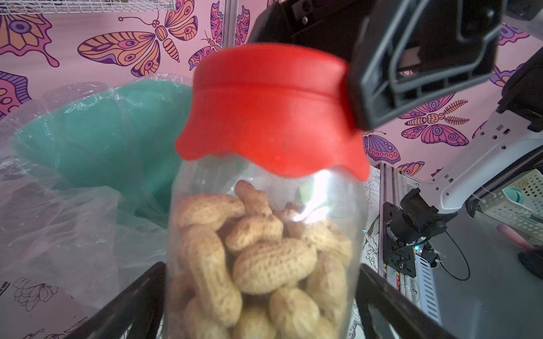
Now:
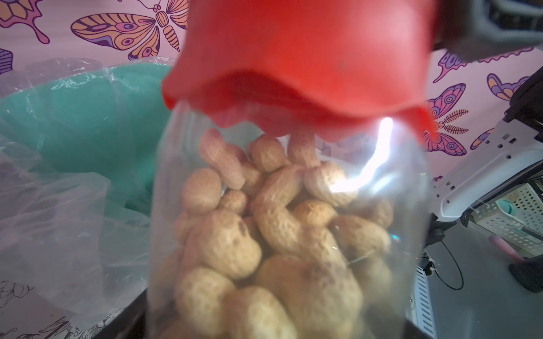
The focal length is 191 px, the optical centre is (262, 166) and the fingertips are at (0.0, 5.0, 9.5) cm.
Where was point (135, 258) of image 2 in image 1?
[144, 260]
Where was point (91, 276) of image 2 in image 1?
[108, 276]
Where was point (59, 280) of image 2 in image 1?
[82, 280]
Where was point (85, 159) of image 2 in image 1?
[98, 173]
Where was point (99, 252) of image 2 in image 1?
[114, 256]
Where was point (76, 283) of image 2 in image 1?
[96, 282]
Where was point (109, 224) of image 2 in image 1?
[121, 231]
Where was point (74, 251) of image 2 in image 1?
[94, 255]
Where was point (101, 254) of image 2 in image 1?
[115, 257]
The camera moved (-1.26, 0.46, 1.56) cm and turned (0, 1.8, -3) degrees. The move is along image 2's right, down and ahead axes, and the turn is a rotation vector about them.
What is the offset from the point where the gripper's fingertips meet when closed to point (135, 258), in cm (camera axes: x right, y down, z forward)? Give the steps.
Match in image 1: (144, 260)
Lens distortion: small
Corrected for the turn = (144, 260) rotated by (0, -1.8, 3) degrees = (131, 255)
Disparity in x = 131 - 135 = -4 px, too small to triangulate
Depth by eye ≈ 11.3 cm
Right of the camera ≈ -7.5 cm
Down from the camera ≈ 5.2 cm
From the fingertips = (right, down, depth) - fingertips = (-7.5, 5.2, 11.3) - (0.0, 5.0, 9.5) = (-7.5, 0.2, 1.8) cm
If I closed now, would that point be between the fingertips? no
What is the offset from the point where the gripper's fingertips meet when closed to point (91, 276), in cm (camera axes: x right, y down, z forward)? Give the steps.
Match in image 1: (108, 276)
Lens distortion: small
Corrected for the turn = (108, 276) rotated by (0, -1.8, 3) degrees = (92, 270)
Disparity in y = 270 - 276 = -6 px, too small to triangulate
Depth by eye ≈ 10.2 cm
Right of the camera ≈ -9.2 cm
Down from the camera ≈ 5.5 cm
From the fingertips = (right, down, depth) - fingertips = (-9.2, 5.5, 10.2) - (0.0, 5.0, 9.5) = (-9.2, 0.5, 0.7) cm
If I closed now, would that point be between the fingertips? no
